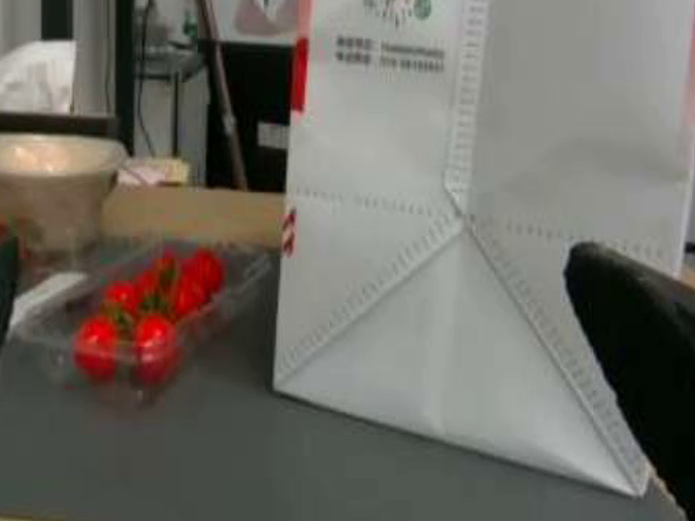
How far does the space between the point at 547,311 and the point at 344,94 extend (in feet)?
0.421

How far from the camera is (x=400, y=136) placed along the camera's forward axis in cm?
35.0

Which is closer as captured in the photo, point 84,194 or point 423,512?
point 423,512

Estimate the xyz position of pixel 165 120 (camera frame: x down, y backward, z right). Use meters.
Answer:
(-0.295, -1.818, -0.519)

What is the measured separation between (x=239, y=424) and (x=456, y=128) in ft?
0.523

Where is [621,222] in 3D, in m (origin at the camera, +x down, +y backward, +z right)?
(-0.013, -0.327, 0.121)

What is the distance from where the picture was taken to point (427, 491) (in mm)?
321

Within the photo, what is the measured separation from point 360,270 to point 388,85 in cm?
7.4

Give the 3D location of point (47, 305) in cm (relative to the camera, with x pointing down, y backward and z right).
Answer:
(2.2, -38.4, -18.4)

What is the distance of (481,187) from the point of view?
34.6 centimetres

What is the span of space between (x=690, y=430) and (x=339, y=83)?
0.271 meters

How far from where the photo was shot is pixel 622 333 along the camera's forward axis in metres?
0.112

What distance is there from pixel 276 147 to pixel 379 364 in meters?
2.515

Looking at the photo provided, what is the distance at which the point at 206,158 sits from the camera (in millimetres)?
2799

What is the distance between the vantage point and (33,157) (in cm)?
64.8

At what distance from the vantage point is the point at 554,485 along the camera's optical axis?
0.337m

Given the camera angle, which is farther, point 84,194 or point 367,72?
point 84,194

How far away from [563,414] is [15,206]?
41.9 centimetres

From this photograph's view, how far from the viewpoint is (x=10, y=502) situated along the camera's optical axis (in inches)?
10.73

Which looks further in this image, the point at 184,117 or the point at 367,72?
the point at 184,117

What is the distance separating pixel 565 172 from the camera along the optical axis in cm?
33.2

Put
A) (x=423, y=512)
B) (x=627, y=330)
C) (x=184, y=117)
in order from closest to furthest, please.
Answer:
(x=627, y=330) < (x=423, y=512) < (x=184, y=117)

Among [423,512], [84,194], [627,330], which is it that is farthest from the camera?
[84,194]
